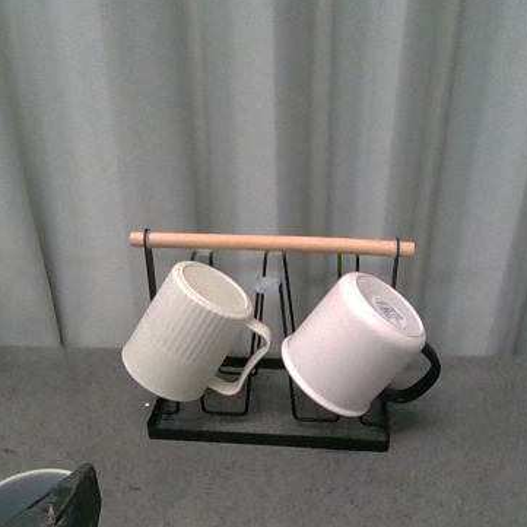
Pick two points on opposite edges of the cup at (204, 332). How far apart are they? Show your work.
Physical span: about 11.7 cm
Endpoints: (164, 398), (236, 283)
Apparent span = sqrt((236 - 164)^2 + (398 - 283)^2) = 136 px
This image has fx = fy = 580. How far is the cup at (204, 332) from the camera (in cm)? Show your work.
Distance from the camera = focal length * physical span / apparent span = 580 * 11.7 / 136 = 49.9 cm
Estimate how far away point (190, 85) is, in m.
0.565
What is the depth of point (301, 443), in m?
0.538
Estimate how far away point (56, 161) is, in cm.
60.1
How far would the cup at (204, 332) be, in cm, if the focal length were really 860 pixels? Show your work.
Distance from the camera = focal length * physical span / apparent span = 860 * 11.7 / 136 = 74.0 cm
